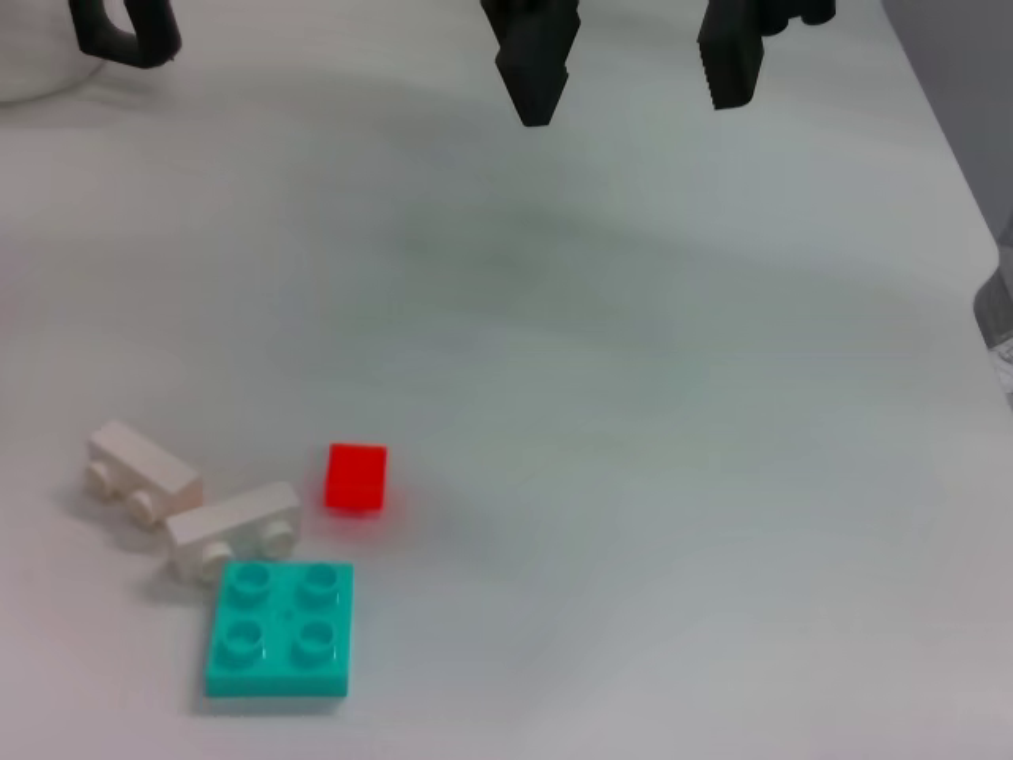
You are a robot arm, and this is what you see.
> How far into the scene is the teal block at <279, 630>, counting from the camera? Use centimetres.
22.3 cm
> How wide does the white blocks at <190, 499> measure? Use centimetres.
1.7 cm
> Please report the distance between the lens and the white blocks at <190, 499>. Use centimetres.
24.8 cm
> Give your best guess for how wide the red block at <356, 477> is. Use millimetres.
17 mm
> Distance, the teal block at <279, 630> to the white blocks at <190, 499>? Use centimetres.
4.6 cm
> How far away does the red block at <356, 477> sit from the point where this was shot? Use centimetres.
25.9 cm
